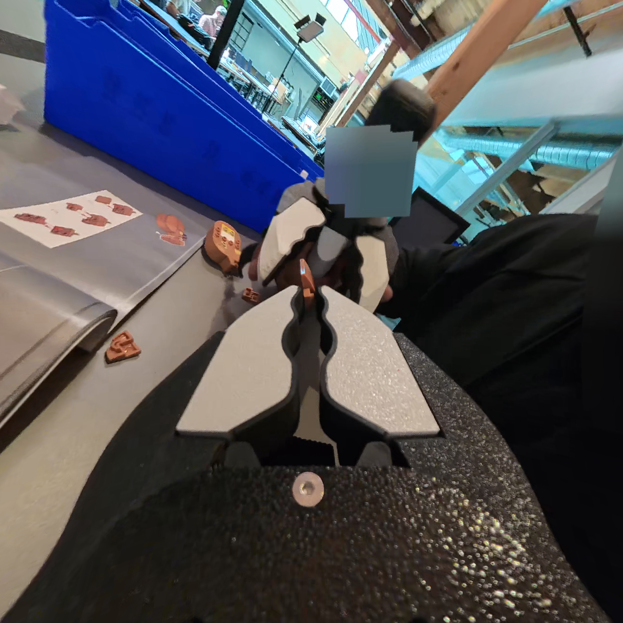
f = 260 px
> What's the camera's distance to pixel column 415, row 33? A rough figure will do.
448 centimetres
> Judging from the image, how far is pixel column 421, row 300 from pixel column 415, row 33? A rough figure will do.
645 centimetres
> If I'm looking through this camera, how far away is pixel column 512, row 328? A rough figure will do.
28 centimetres
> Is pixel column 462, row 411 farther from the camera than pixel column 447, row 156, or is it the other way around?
pixel column 447, row 156
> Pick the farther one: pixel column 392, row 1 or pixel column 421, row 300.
pixel column 392, row 1
